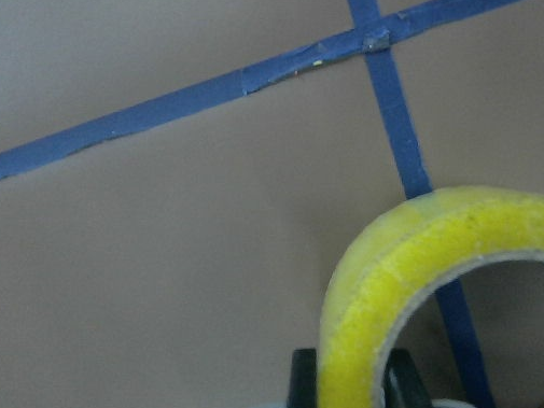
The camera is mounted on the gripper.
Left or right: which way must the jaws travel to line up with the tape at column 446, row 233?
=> right
